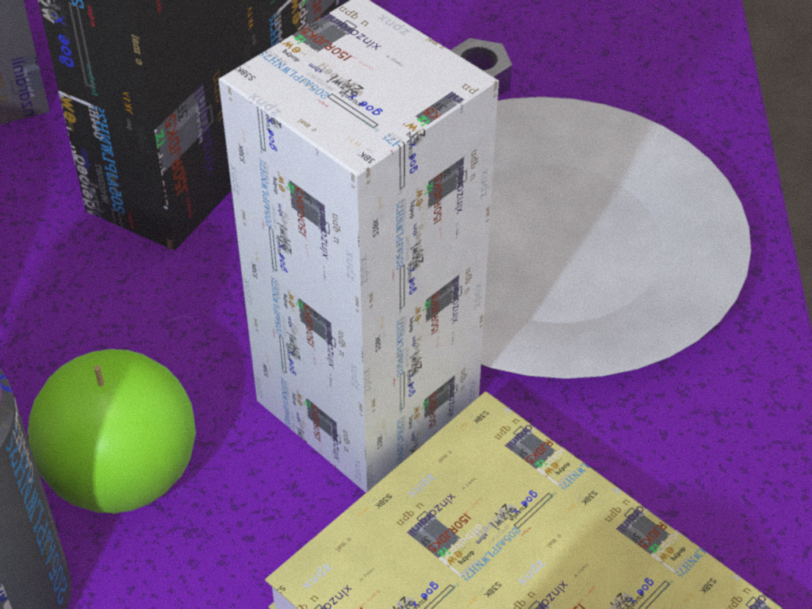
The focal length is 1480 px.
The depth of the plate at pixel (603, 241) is 731 millimetres.
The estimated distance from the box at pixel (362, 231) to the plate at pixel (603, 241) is 242 millimetres.
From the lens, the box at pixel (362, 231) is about 517 millimetres away.
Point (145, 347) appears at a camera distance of 690 millimetres.
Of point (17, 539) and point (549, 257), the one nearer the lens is point (17, 539).
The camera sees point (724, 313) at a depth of 686 millimetres.
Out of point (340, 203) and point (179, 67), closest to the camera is point (340, 203).
